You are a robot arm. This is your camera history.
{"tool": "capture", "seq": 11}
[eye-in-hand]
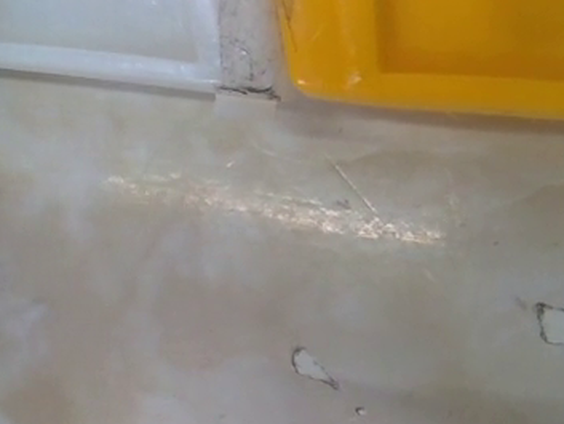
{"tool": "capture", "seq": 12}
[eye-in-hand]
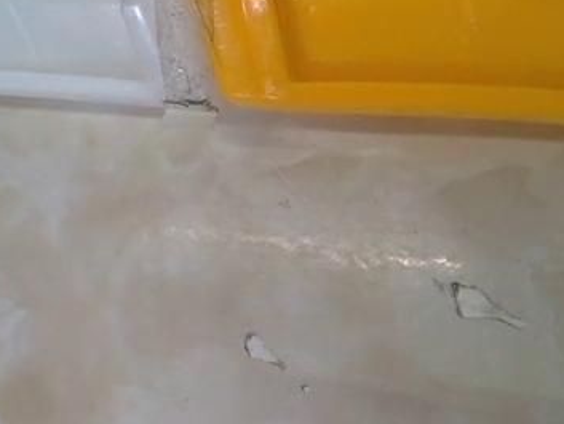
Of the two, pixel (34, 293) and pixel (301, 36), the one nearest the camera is pixel (301, 36).
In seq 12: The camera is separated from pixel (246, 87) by 12 cm.
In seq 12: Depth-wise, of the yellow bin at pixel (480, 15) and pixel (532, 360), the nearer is the yellow bin at pixel (480, 15).
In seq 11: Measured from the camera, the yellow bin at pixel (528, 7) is 9 cm away.
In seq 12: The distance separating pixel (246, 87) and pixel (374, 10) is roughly 3 cm.
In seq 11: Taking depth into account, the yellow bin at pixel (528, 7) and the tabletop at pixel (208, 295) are 9 cm apart.
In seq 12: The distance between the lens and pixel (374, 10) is 10 cm.
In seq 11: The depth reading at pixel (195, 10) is 10 cm.
